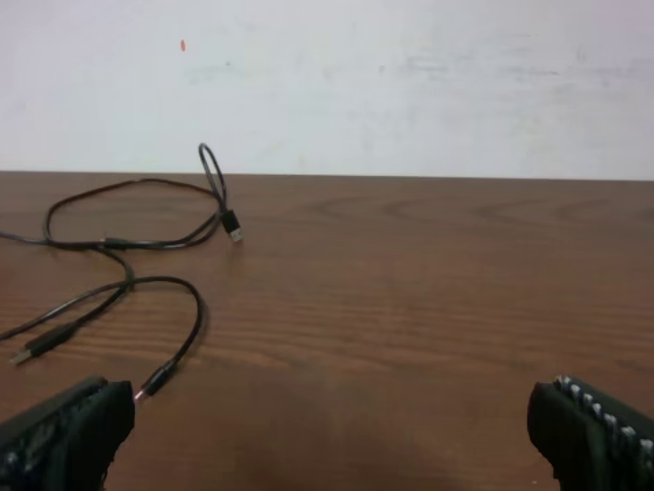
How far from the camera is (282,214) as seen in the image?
518mm

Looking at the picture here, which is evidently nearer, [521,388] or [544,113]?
[521,388]

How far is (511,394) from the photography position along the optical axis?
11.71 inches

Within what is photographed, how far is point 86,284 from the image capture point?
1.328ft

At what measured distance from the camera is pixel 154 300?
385 mm

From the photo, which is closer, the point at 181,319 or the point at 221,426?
the point at 221,426

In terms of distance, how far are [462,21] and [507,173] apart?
0.21 metres

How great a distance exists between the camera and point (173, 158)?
2.015 ft

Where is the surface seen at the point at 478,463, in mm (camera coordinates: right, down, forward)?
(89, 127, 256)

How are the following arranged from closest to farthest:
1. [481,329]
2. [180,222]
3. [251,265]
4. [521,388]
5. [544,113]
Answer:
[521,388] → [481,329] → [251,265] → [180,222] → [544,113]

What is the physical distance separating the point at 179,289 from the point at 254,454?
18.4 centimetres

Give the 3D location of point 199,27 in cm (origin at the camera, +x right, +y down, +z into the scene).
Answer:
(-15.3, -26.1, 53.2)

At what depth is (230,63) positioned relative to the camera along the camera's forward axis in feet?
1.80

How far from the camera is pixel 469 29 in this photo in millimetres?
519

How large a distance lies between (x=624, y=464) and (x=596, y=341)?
1.060 feet

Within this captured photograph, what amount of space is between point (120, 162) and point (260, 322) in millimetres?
393

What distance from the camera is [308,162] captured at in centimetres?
60.9

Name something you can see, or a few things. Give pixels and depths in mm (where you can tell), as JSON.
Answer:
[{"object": "white wall", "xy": [442, 82], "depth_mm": 549}, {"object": "black cables", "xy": [106, 246]}]
